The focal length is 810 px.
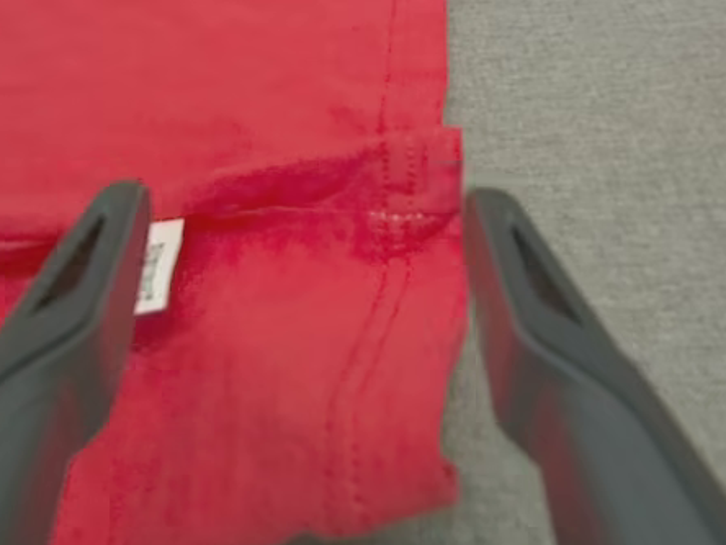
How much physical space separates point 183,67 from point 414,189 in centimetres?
9.9

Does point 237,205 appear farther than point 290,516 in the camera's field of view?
Yes

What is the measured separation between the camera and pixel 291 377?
159 mm

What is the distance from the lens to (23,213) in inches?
7.33

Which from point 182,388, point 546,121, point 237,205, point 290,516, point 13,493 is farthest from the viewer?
point 546,121

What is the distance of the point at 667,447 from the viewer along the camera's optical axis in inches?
2.89

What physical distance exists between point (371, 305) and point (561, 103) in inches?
3.30

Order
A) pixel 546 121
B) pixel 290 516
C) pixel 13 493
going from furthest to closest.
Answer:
pixel 546 121, pixel 290 516, pixel 13 493

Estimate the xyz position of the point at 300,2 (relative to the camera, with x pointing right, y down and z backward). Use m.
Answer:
(-0.021, -0.089, -0.255)

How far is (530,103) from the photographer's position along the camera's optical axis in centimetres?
21.3

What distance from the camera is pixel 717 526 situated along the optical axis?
0.067 m

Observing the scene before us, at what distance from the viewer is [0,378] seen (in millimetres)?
74

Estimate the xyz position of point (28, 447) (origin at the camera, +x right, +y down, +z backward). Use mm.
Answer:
(-30, 15, -72)

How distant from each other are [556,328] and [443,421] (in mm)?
76

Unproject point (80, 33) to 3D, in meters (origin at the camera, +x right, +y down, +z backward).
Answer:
(-0.095, -0.080, -0.258)

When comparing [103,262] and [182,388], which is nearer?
[103,262]

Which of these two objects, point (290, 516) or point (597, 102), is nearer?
point (290, 516)

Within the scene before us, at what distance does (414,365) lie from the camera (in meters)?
0.160

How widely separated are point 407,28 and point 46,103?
11.2cm

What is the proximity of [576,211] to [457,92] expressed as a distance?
2.10 inches

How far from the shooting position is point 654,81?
21.6cm

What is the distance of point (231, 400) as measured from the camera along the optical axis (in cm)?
15.9
